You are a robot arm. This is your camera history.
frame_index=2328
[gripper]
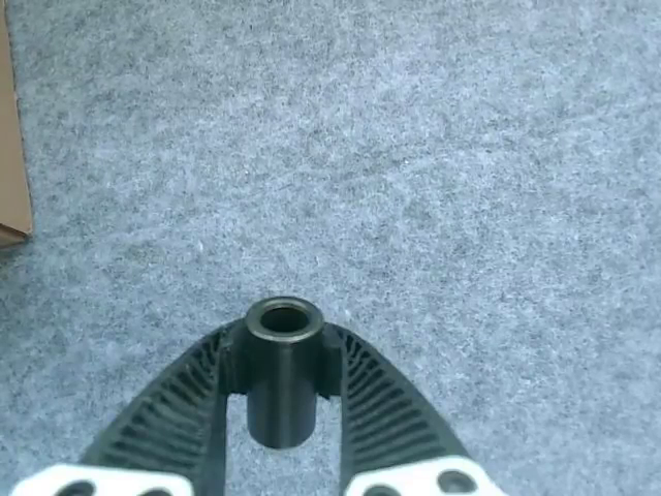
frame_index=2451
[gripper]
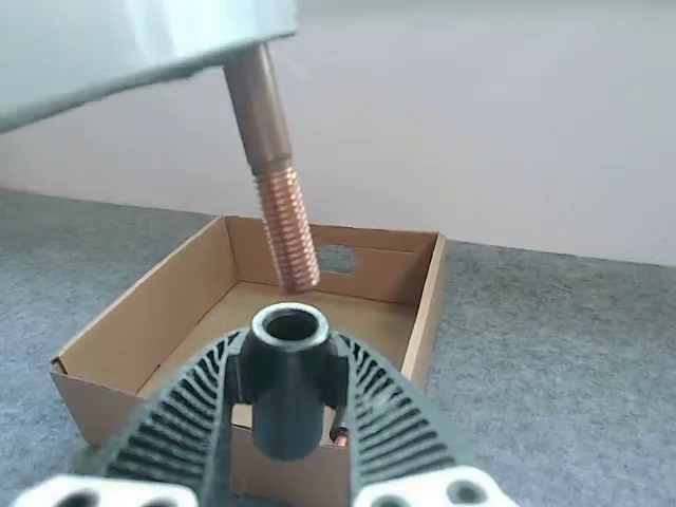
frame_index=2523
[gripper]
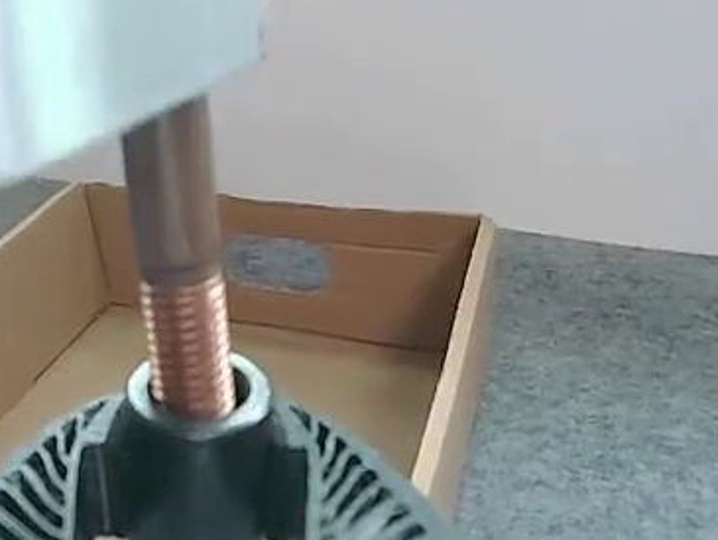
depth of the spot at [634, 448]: 331 millimeters
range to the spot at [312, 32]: 455 millimeters
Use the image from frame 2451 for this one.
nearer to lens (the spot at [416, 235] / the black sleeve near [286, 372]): the black sleeve near [286, 372]
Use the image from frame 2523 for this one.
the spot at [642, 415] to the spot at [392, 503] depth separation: 246 millimeters
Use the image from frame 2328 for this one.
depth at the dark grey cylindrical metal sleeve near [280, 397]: 113 millimeters
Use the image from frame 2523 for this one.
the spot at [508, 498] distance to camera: 313 millimeters
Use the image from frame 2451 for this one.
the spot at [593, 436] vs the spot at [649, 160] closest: the spot at [593, 436]
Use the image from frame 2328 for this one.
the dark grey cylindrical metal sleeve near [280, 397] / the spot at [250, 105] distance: 132 millimeters
